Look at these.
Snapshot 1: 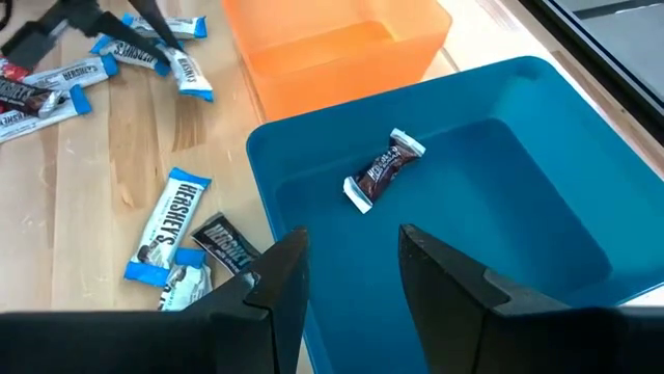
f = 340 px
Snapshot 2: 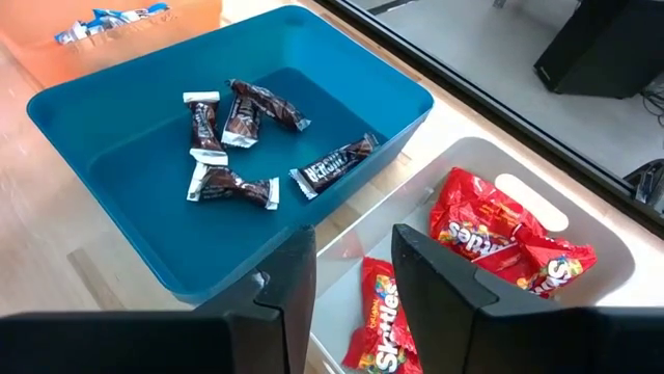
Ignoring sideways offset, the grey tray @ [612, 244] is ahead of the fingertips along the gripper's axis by 9.6 cm.
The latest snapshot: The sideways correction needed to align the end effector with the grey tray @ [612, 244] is 17.5 cm right.
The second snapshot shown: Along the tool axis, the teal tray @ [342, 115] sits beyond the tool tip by 26.4 cm.
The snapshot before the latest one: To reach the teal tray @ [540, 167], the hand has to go right.
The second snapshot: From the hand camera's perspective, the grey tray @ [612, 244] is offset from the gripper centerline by 5.8 cm down.
